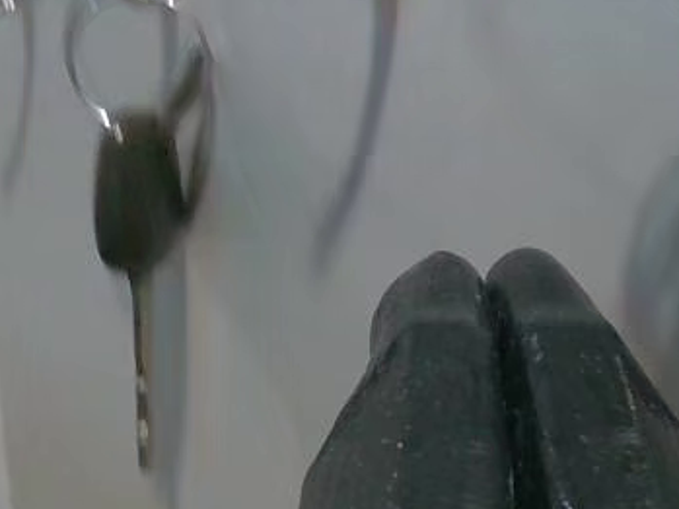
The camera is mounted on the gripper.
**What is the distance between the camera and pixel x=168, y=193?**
159 millimeters, roughly.

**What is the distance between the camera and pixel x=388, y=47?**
124 millimeters, roughly.

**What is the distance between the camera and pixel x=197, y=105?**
158 millimeters, roughly.

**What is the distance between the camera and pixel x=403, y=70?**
123 millimeters, roughly.

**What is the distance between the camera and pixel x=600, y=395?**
65 millimeters, roughly.

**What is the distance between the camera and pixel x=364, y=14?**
126 millimeters, roughly.

